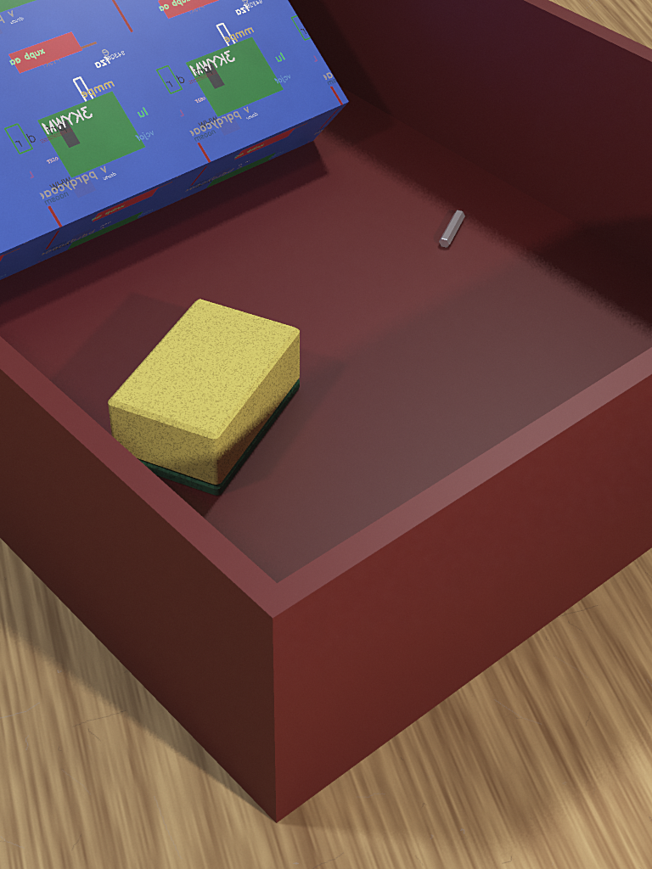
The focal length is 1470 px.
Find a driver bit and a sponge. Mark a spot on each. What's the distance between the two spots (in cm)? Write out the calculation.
Driver bit: at (452, 228), depth ≈ 84.3 cm
Sponge: at (207, 395), depth ≈ 68.2 cm
Offset across the image ≈ 16.2 cm
Depth offset = 84.3 − 68.2 = 16.1 cm
Straight-line distance = √(offset across the image² + depth offset²) = √(16.2² + 16.1²) = 22.8 cm
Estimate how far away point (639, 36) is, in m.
1.038
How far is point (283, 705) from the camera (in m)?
0.517
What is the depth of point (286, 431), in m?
0.722
